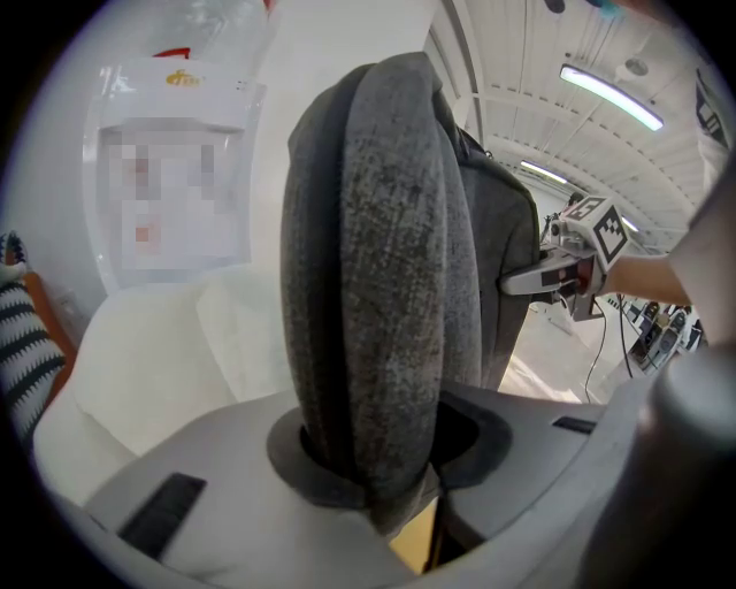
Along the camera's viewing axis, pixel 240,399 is 20 cm out.
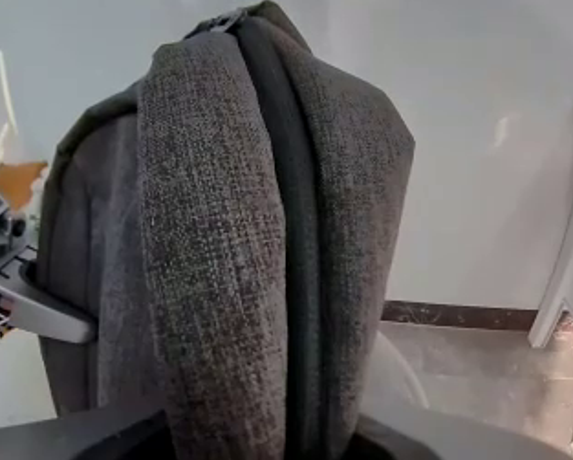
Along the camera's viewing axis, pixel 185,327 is 6 cm out.
